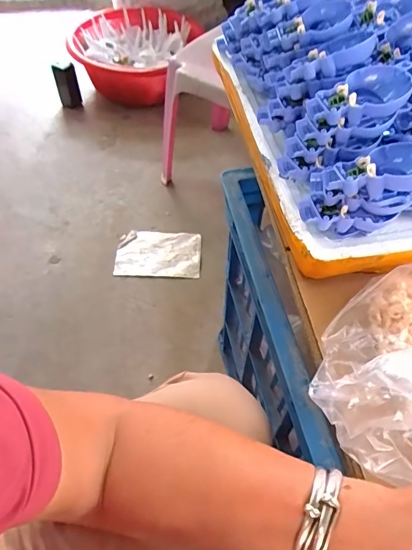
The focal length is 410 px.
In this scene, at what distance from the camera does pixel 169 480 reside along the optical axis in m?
0.260

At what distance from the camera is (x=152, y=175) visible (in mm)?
1138

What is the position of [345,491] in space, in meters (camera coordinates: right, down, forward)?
(0.083, 0.128, 0.243)

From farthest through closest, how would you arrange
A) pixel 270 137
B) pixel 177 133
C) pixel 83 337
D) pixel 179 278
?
pixel 177 133 > pixel 179 278 > pixel 83 337 > pixel 270 137

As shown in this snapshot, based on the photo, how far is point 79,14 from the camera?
1823 mm

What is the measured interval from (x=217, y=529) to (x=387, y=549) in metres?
0.097

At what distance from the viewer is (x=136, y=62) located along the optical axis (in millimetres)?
1229

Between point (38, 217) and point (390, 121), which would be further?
point (38, 217)

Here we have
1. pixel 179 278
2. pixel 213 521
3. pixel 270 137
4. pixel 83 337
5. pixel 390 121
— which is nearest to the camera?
pixel 213 521

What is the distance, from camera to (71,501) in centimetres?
25.7

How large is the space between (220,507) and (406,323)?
0.720 feet

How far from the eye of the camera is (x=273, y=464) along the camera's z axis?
26.4cm

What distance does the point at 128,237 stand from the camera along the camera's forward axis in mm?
1010

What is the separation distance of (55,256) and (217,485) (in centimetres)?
81.9

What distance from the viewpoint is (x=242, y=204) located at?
49.7 cm

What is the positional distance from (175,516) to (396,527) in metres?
0.128

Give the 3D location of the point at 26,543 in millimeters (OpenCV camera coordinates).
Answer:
(-133, 199, 308)

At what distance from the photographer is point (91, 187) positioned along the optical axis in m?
1.100

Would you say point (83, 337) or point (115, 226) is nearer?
point (83, 337)

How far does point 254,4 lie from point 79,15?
5.426 ft

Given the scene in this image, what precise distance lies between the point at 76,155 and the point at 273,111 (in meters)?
0.893

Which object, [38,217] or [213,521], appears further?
[38,217]

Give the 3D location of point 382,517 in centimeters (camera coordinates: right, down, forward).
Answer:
(9.8, 13.4, 22.8)
